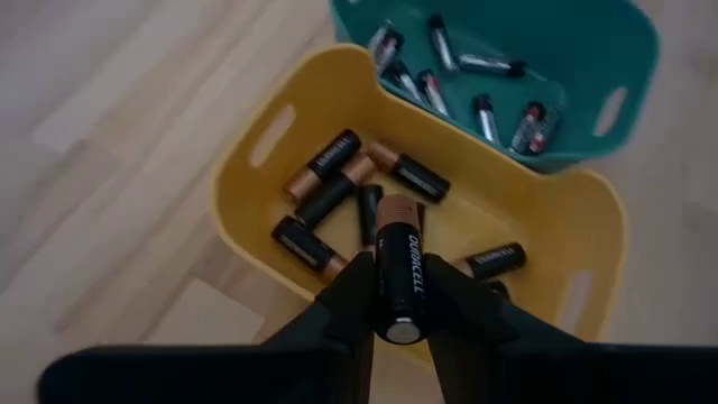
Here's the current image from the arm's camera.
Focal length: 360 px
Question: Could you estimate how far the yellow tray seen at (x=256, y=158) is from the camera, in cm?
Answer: Approx. 15.8 centimetres

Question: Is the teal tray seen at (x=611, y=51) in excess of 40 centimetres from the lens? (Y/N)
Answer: N

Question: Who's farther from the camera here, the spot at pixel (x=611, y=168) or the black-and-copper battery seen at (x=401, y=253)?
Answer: The spot at pixel (x=611, y=168)

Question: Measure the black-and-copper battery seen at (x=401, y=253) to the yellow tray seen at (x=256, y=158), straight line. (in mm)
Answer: Approx. 89 millimetres

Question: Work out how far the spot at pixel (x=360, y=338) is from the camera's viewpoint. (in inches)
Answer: Approx. 2.4 inches

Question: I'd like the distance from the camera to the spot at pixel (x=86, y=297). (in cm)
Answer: Approx. 17.0 centimetres

